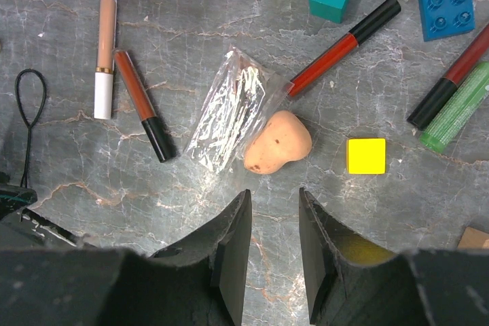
Question: If the image were rotated 90 degrees counterclockwise, would the yellow block seen at x=366, y=149 be below or above the white cap seen at x=104, y=78?
Options: below | above
Answer: above

Question: Dragging a cursor across the photo from the left edge to the right edge, which would it pass first, the white cap seen at x=104, y=78 or the red tube seen at x=346, y=44?
Options: the red tube | the white cap
Answer: the white cap

Question: For someone standing across from the camera and looking straight back at it, is the green tube seen at x=441, y=130 to the right or left of the red tube seen at x=346, y=44?
Options: left | right
Answer: left

Question: Which way should the green tube seen at x=441, y=130 be pushed to move it toward the middle of the photo, left or right?
Options: right | left
Answer: left

Question: If this photo were turned upside down, which would then appear higher in it: the red tube seen at x=346, y=44 or the green tube seen at x=441, y=130?
Options: the green tube | the red tube
Answer: the green tube

Question: Were the photo printed and hung upside down on a wall, which of the red tube seen at x=346, y=44 or the green tube seen at x=441, y=130 would be seen nearer the ceiling?
Options: the red tube | the green tube
Answer: the green tube

